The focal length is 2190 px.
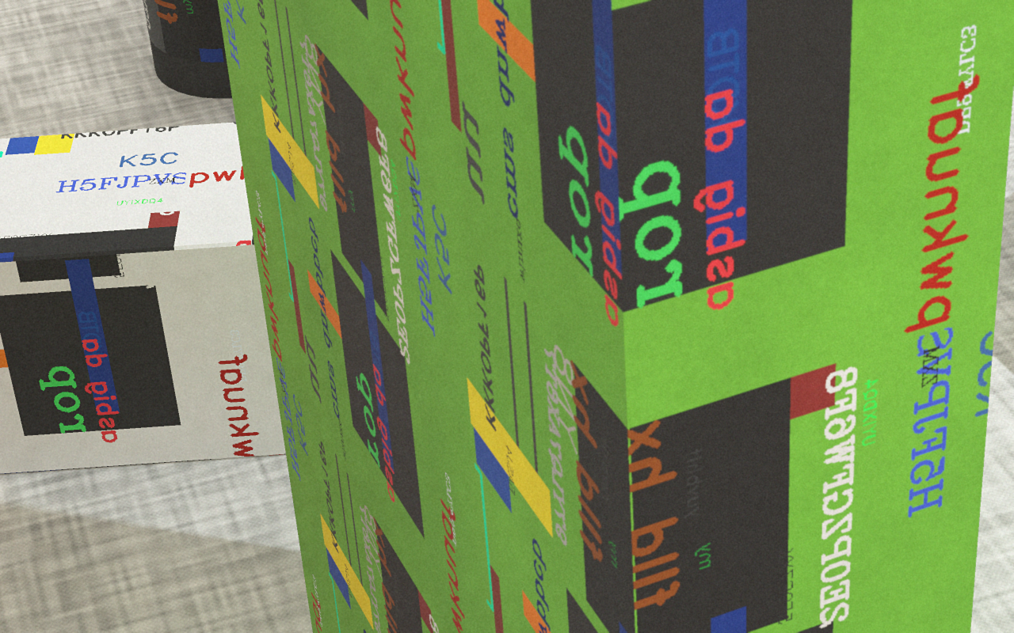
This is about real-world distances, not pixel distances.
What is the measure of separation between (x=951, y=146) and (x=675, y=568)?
70 mm

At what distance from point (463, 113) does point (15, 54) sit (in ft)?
1.834

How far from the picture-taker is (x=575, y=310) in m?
0.294

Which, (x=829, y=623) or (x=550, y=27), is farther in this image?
(x=829, y=623)

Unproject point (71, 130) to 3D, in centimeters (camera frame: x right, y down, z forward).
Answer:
(-15.7, -6.7, 78.7)

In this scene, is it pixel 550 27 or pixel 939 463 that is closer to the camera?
pixel 550 27

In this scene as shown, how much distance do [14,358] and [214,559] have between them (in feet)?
0.259

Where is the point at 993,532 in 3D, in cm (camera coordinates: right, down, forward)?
(12.8, 5.7, 57.6)

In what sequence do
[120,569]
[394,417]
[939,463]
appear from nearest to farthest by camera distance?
[939,463] < [394,417] < [120,569]

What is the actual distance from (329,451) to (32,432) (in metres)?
0.174

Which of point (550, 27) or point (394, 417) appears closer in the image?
point (550, 27)

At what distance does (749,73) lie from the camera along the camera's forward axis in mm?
266

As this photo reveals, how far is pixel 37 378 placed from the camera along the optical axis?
0.603 m

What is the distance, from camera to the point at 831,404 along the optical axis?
0.300 metres

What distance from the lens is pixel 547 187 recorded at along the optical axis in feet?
0.954

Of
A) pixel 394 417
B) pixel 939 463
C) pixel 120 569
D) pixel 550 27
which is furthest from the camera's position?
pixel 120 569

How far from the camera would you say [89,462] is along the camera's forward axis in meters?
0.620

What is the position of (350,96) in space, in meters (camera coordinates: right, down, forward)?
(-0.027, -0.038, 0.372)

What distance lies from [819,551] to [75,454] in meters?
0.347

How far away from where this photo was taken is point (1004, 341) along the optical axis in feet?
2.119

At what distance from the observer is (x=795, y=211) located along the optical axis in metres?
0.280

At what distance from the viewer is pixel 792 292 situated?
11.29 inches
